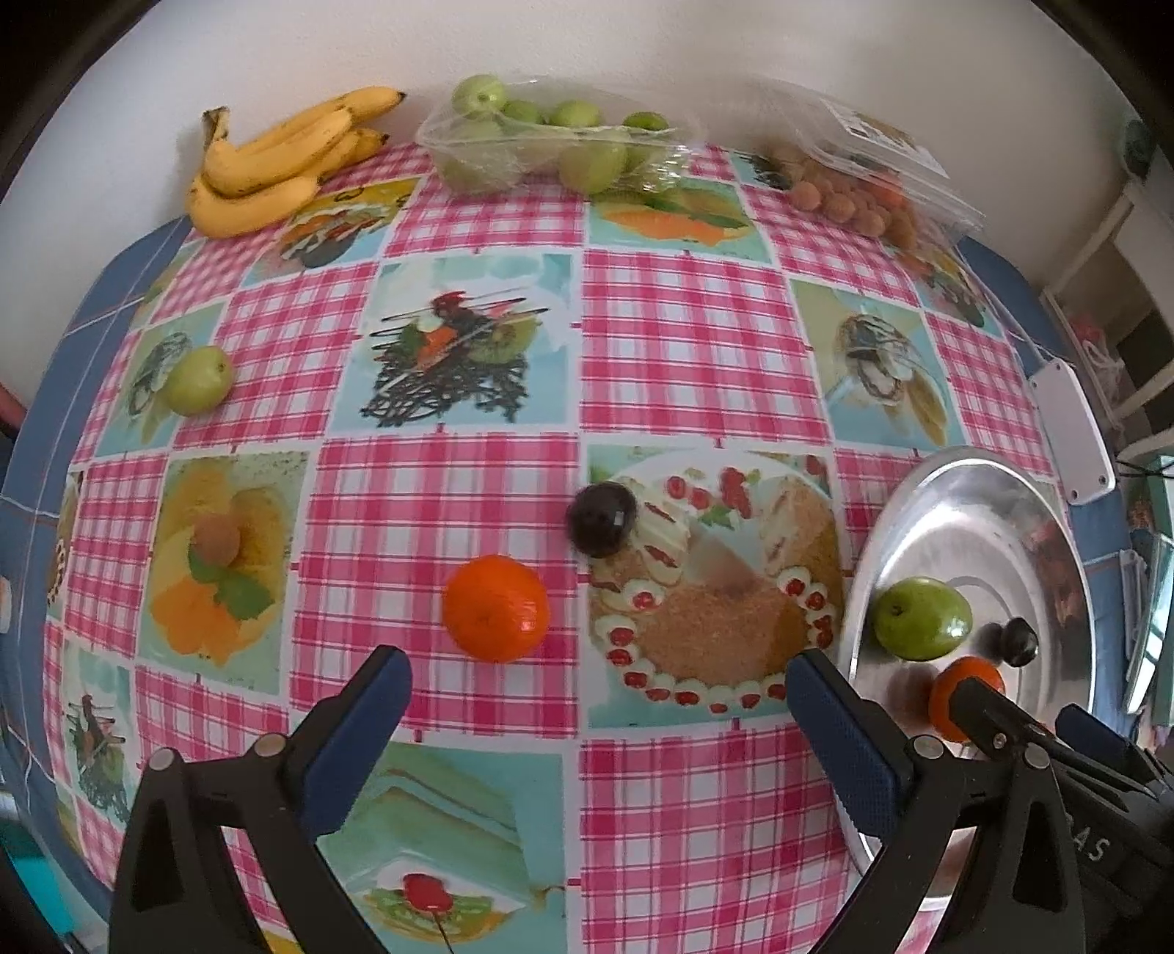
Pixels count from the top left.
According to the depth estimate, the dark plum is 16 centimetres from the camera.
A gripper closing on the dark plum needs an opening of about 2 centimetres.
